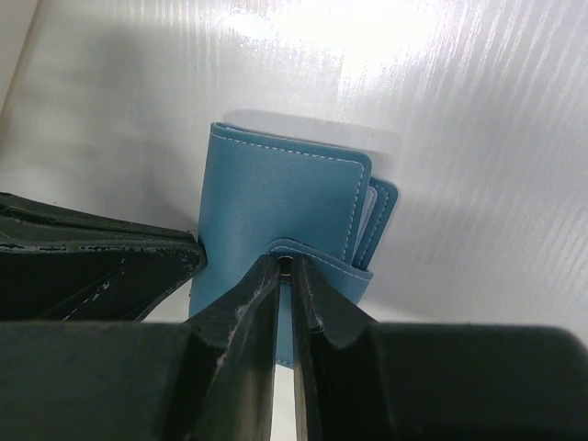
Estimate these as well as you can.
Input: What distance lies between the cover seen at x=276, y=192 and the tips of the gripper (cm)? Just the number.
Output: 3.0
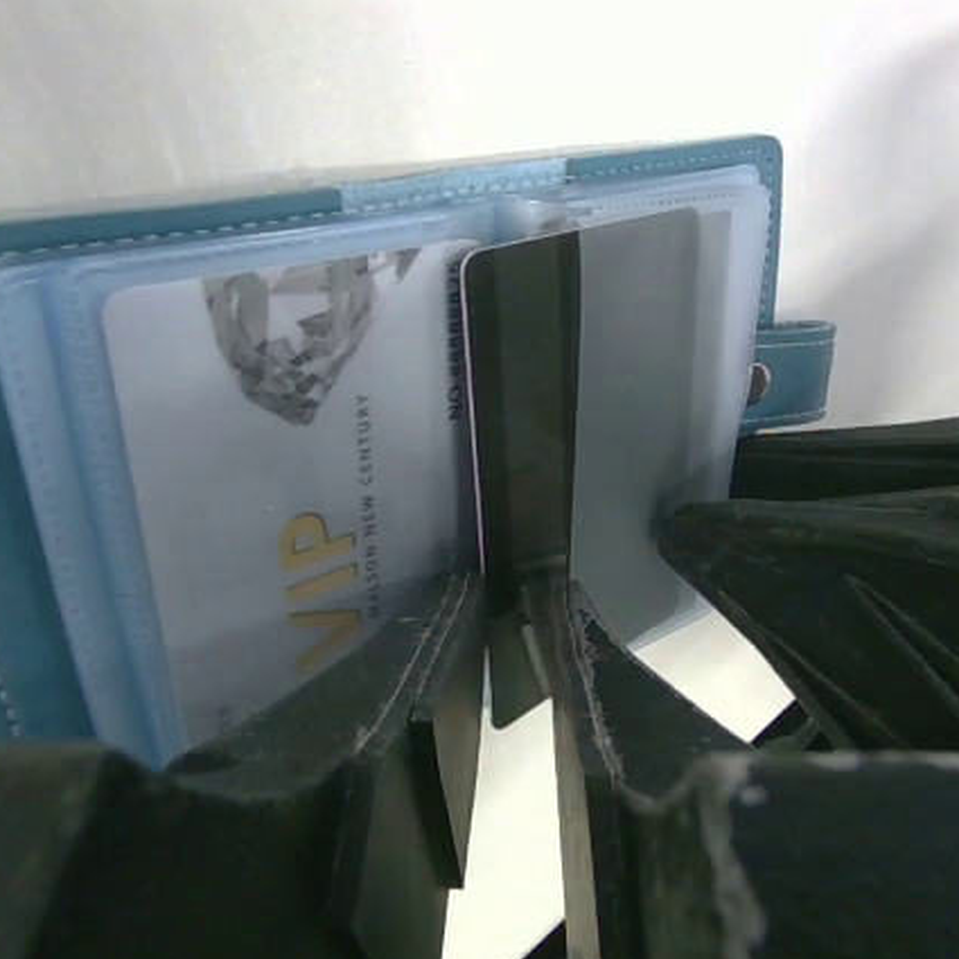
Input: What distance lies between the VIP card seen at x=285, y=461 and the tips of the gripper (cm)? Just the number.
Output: 4.5
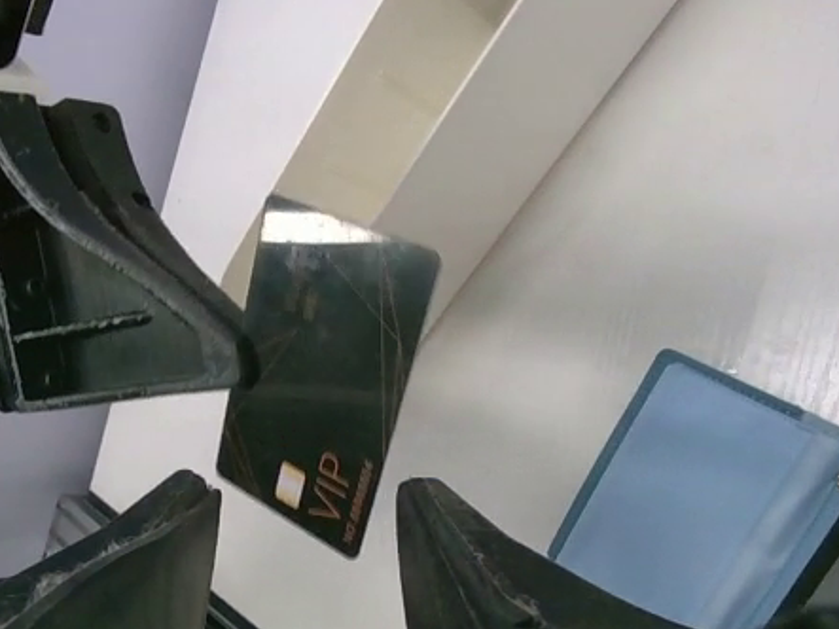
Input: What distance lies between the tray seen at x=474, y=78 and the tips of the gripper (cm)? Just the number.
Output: 24.0
